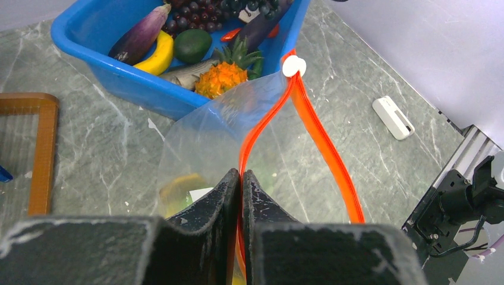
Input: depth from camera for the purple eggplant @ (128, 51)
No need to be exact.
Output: It's about 0.43 meters away.
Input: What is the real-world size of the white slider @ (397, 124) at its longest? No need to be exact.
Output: 0.10 meters or so.
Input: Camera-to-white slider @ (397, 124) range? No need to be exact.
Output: About 0.56 meters.
